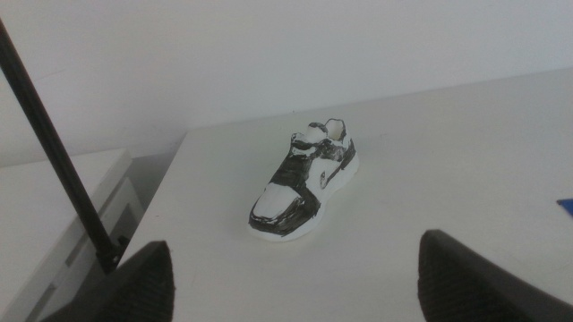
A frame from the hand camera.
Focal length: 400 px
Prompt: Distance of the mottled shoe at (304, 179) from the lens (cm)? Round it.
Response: about 38 cm

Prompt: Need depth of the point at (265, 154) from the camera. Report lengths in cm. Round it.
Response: about 55 cm

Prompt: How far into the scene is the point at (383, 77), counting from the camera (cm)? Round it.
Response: about 62 cm

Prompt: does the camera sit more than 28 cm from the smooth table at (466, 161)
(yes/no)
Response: yes

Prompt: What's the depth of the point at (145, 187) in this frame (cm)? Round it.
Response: about 74 cm

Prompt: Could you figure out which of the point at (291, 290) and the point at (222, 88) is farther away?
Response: the point at (222, 88)

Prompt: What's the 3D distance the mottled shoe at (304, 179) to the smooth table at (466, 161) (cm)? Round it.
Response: about 19 cm

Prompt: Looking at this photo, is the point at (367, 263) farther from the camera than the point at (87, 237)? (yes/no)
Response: no

